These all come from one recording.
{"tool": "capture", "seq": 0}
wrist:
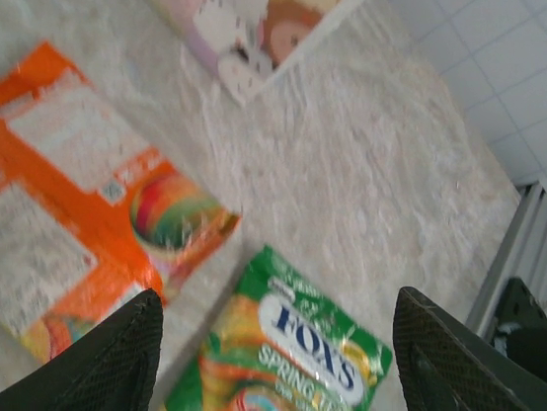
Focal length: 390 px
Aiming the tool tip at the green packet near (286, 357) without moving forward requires 0.6 centimeters to the right and 14.0 centimeters down.
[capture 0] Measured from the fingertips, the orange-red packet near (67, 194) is 15.8 centimeters away.
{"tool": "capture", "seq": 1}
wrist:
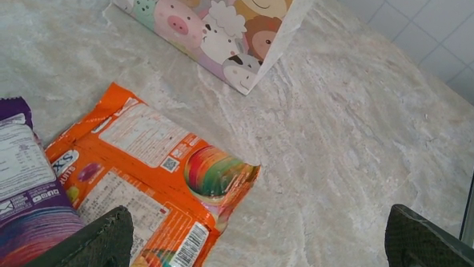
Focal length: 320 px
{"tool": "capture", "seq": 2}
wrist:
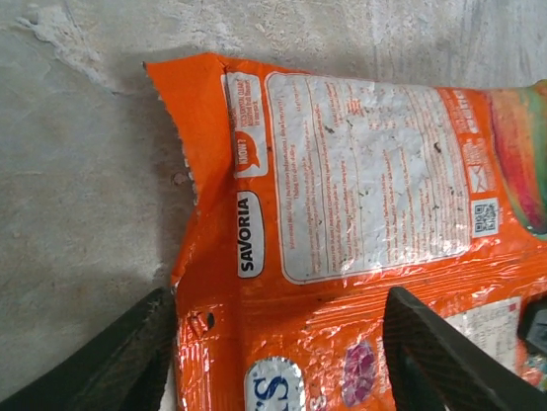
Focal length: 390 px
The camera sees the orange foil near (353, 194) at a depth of 10.2 centimeters.
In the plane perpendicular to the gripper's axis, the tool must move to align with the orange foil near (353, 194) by 2.0 centimeters to the right and 2.2 centimeters up.
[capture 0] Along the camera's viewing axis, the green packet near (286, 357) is 24.2 centimeters out.
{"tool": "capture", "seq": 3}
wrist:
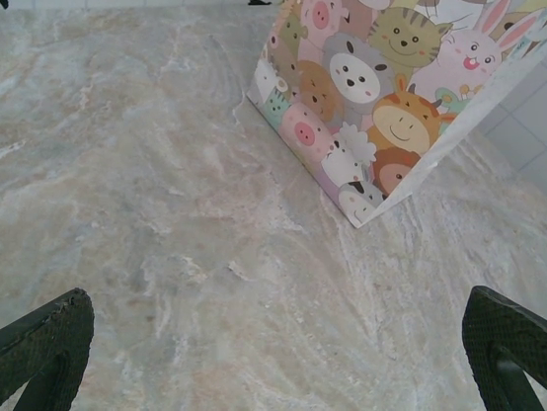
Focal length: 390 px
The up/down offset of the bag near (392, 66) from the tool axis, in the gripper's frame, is 1.0 centimeters up.
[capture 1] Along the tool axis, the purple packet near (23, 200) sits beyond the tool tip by 9.1 centimeters.
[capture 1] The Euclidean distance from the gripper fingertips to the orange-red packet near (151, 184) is 17.8 centimeters.
